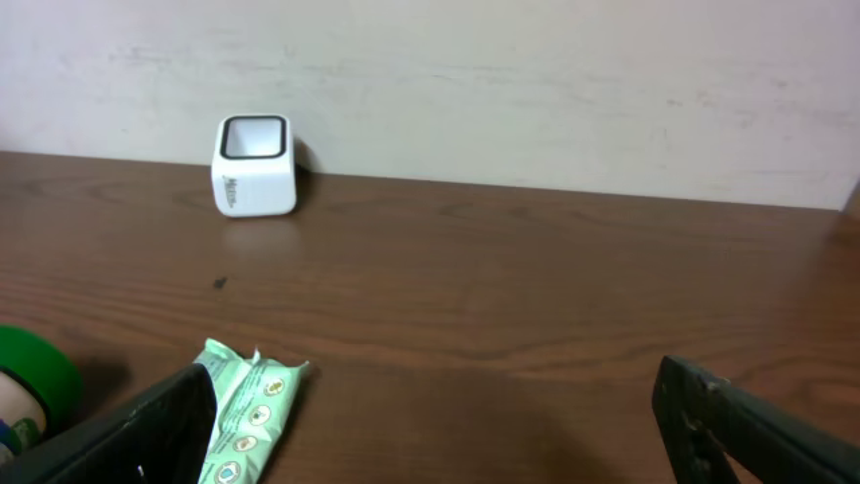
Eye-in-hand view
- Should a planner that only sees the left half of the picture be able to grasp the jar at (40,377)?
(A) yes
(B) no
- A
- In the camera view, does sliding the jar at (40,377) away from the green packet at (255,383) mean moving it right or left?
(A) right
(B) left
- B
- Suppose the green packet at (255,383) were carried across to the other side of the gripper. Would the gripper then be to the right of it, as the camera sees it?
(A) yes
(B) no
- B
